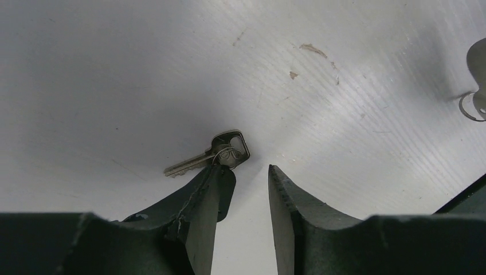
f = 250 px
State the distance between the gripper fingertips and the silver key at (225, 154). Report lengths in centimetres.
1.5 centimetres.
